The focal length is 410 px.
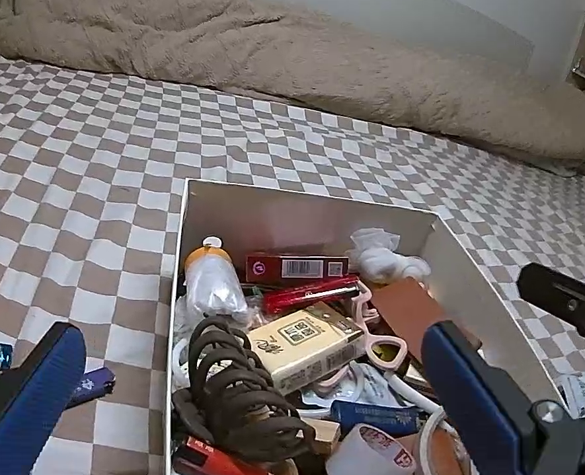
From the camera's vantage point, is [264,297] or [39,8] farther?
[39,8]

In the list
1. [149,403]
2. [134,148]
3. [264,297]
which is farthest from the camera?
[134,148]

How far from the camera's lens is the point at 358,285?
0.339 metres

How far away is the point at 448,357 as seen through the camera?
9.7 centimetres

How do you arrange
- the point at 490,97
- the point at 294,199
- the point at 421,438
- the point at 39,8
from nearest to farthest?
the point at 421,438 < the point at 294,199 < the point at 39,8 < the point at 490,97

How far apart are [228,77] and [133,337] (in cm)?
70.9

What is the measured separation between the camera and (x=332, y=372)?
0.875 feet

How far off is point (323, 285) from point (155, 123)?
47.8 centimetres

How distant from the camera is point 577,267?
0.665 m

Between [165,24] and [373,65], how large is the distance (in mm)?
514

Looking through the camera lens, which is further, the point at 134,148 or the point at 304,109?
the point at 304,109

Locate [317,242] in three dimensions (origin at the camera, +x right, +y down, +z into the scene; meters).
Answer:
(0.025, 0.005, 0.401)

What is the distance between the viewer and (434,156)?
913mm

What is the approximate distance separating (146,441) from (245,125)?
2.021 ft

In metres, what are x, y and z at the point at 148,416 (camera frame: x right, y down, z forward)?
(-0.104, 0.136, 0.270)

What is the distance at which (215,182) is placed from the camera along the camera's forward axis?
349mm

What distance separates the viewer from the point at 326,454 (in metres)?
0.215

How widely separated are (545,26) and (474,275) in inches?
57.25

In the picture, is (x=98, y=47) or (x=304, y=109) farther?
(x=304, y=109)

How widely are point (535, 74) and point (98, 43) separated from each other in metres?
1.412

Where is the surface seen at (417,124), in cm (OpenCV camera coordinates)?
(32.7, -28.5, 98.6)

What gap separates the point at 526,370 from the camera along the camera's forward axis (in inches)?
10.60

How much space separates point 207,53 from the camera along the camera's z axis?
2.747 feet
